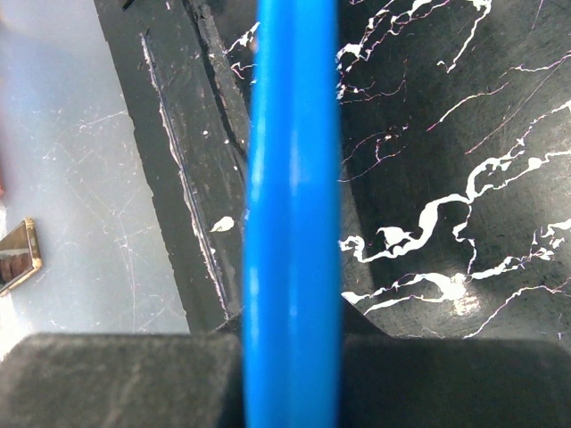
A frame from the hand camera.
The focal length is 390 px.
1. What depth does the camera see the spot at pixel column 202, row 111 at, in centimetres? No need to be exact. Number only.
38
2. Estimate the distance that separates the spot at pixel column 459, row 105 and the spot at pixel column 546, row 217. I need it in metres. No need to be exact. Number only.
0.09
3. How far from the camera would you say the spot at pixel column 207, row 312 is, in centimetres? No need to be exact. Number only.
37
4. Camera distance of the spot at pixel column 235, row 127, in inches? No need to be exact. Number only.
14
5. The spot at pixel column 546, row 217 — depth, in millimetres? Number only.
214
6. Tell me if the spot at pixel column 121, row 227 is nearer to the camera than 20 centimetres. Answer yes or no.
No
